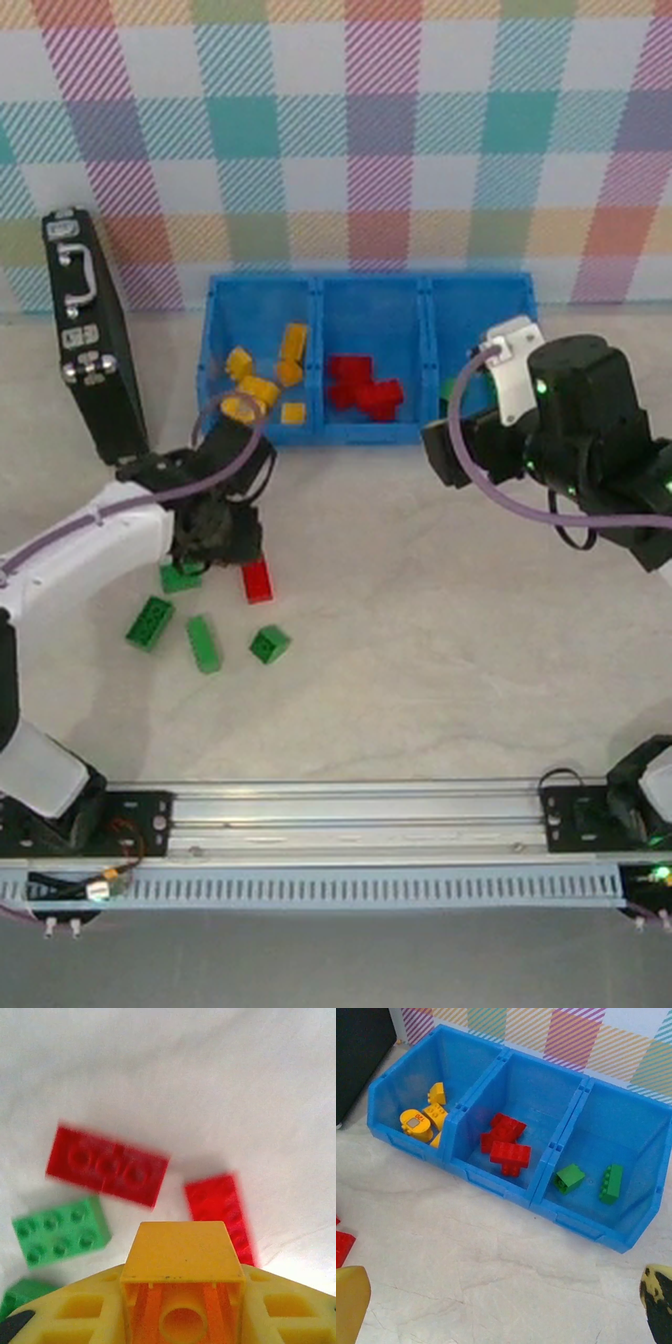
1. How far back from the lens is the yellow brick at (x=183, y=1249) (metres)? Round it. Digits only.
0.08
2. Determine whether point (x=154, y=1257) or point (x=321, y=1204) is closer to the camera.
point (x=154, y=1257)
3. How far away does the green brick at (x=60, y=1230) sit from the point where this was shot (metres)? Round it. Digits only.
0.16
4. How far is the green brick at (x=60, y=1230) from point (x=154, y=1257) (metres)? Round it. Digits only.
0.10
5. What's the camera depth reading for point (x=189, y=1039) (metres)? Round it. Digits only.
0.17
6. Tell me how far into the scene point (x=37, y=1249) sits, measured from the camera. Report lengths in metres. Round it. Digits only.
0.16
7. Camera-to-point (x=198, y=1043) range (metres)? Round it. Digits only.
0.17
8. Is point (x=20, y=1161) less than 0.43 meters from the camera?
yes
